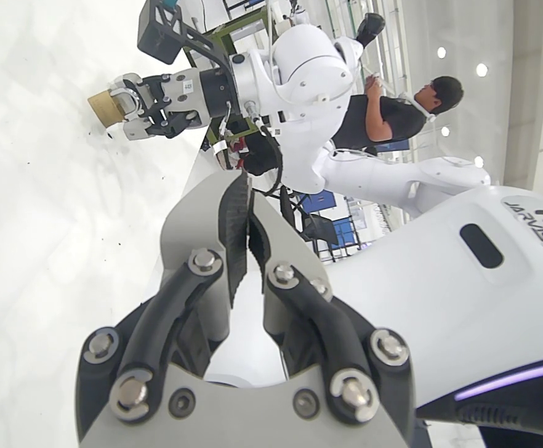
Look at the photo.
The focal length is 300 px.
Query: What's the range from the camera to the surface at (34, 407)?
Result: 8.5 inches
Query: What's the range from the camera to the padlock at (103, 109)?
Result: 13.4 inches
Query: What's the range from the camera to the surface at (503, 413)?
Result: 12.2 inches
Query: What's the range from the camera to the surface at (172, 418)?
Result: 2.3 inches
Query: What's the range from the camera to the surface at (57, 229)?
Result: 10.5 inches
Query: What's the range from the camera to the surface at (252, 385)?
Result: 14.9 inches
